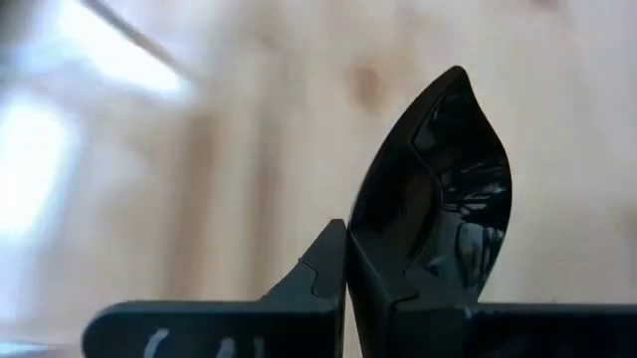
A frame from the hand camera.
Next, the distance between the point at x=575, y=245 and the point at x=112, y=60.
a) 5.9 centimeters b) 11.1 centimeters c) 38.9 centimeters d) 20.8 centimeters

c

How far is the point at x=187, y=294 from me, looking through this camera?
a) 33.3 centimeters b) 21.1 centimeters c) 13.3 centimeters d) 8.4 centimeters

b

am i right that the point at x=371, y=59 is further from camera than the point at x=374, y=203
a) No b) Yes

b

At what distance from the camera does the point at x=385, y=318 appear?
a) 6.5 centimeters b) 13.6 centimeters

a

